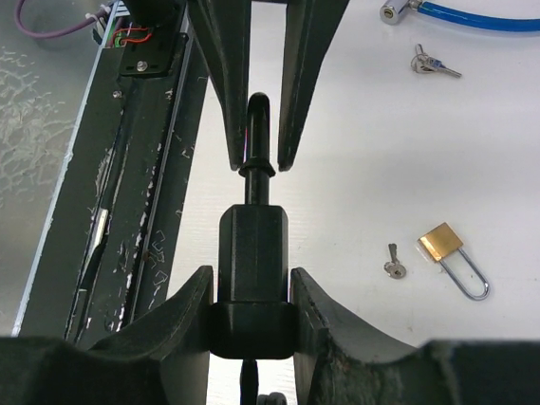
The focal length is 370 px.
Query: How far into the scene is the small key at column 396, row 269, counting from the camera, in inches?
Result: 13.6 in.
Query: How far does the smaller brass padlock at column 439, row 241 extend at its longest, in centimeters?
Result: I'd guess 7.3 cm.
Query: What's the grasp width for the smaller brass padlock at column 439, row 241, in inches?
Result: Something like 1.0 in.
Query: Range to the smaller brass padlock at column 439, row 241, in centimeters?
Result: Around 33.6 cm.
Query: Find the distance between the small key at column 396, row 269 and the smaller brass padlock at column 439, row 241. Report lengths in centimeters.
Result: About 4.6 cm apart.
